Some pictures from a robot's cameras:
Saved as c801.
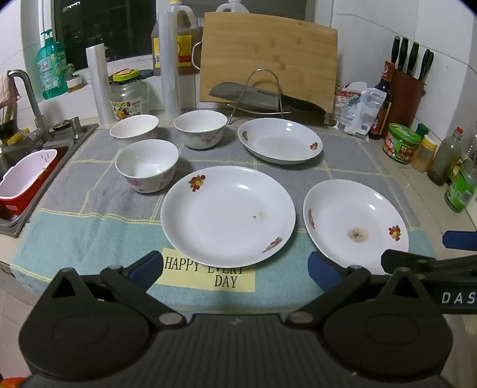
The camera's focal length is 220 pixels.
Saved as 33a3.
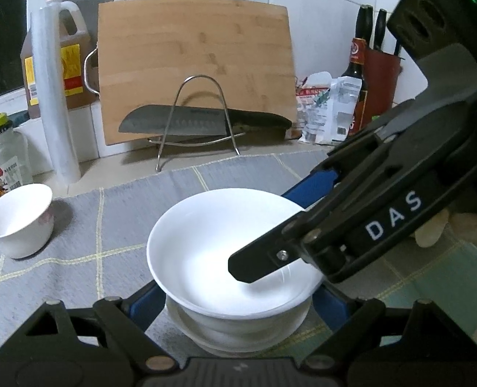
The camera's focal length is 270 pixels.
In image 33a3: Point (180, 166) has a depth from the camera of 44 cm.
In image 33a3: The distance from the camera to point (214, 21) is 41 cm.
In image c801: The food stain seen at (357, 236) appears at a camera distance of 30 cm.
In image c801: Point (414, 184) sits 42 cm from the camera.
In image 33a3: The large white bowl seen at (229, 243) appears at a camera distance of 20 cm.
